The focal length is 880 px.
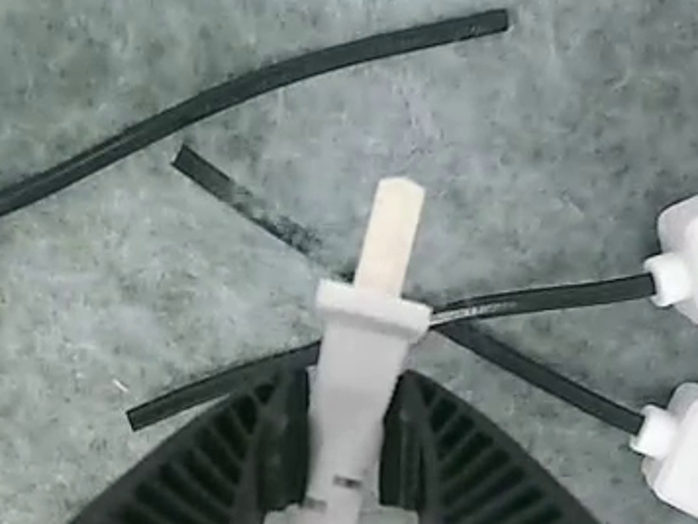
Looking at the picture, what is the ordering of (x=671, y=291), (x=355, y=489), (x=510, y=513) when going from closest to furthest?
1. (x=510, y=513)
2. (x=355, y=489)
3. (x=671, y=291)

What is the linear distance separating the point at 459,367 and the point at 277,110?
77 millimetres

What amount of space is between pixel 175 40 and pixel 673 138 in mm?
120

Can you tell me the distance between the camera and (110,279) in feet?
0.703

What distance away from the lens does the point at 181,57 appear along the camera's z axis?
0.204 m

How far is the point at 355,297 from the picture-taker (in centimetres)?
12.1

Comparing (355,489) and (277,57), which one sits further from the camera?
(277,57)

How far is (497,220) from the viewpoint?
0.212 m

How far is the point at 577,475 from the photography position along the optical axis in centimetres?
22.7

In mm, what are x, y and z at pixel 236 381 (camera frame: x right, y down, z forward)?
(-28, 29, 219)

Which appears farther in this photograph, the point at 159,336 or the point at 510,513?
the point at 159,336

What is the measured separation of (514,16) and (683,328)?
88 millimetres

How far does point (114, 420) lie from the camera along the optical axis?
0.221m

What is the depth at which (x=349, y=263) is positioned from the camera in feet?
0.702

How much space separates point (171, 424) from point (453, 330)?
0.241 feet

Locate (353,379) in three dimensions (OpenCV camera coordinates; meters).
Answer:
(0.001, 0.017, 0.126)

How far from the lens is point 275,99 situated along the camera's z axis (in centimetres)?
20.6

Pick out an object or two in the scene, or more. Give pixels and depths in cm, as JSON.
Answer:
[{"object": "plug", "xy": [349, 346], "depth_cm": 12.5}]
